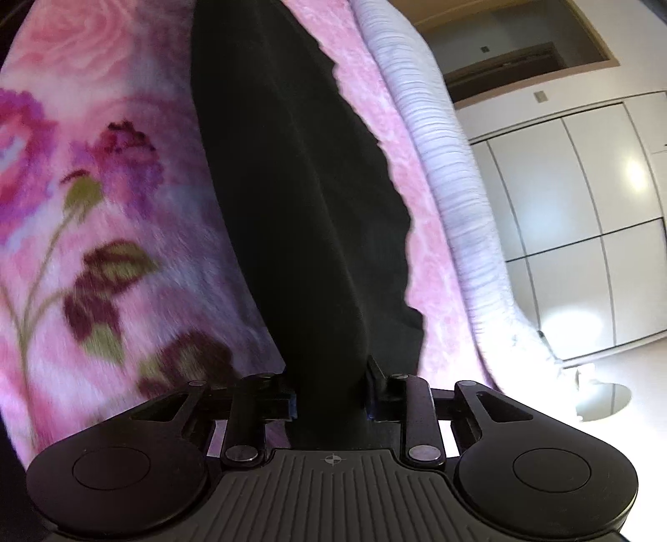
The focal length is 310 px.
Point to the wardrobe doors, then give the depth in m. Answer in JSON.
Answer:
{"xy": [583, 225], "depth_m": 1.317}

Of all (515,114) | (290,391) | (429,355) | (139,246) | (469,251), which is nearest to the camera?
(290,391)

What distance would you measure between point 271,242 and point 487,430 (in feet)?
0.284

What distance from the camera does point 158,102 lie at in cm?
15.3

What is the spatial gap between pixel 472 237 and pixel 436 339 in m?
0.301

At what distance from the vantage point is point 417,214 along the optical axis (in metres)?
0.580

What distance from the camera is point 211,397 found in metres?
0.082

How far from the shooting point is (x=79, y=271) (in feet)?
0.347

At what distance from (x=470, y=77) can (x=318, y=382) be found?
116.89 inches

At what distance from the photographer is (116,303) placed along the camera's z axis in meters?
0.119

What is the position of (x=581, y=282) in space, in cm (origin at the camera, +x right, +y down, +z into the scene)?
(145.4, -2.4, 136.9)

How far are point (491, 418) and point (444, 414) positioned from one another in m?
0.015

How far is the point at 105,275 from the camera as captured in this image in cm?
11.7

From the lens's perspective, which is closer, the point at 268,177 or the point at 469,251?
the point at 268,177

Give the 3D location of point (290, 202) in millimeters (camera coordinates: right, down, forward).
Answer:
(-13, -29, 105)

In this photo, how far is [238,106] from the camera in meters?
0.102

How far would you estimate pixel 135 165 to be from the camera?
0.138 metres

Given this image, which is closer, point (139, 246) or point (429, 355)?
point (139, 246)

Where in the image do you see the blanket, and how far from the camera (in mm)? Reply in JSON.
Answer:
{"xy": [104, 209], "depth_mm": 120}
